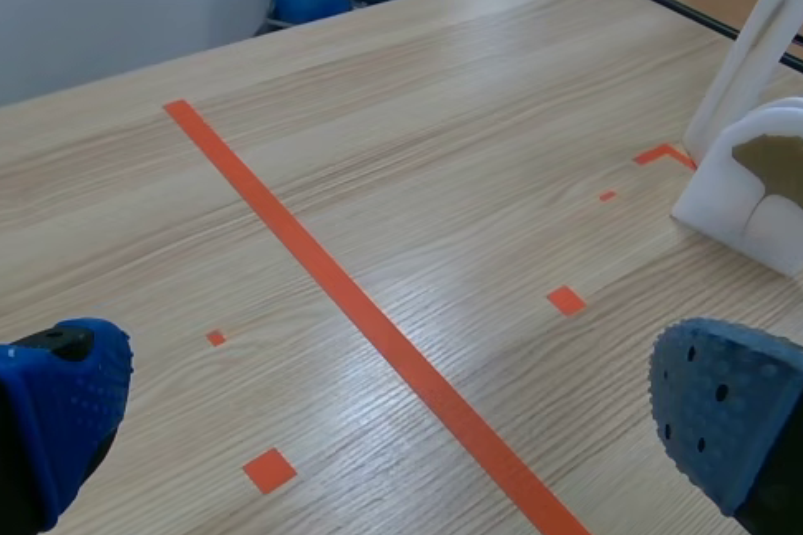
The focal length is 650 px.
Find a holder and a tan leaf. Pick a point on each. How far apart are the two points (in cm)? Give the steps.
Holder: at (782, 210), depth ≈ 42.0 cm
Tan leaf: at (785, 169), depth ≈ 40.9 cm
Offset in the image plane ≈ 2.5 cm
Depth offset = 42.0 − 40.9 = 1.1 cm
Straight-line distance = √(offset in the image plane² + depth offset²) = √(2.5² + 1.1²) = 2.7 cm
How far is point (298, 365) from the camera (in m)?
0.368
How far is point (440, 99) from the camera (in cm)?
55.4
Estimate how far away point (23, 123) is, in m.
0.502
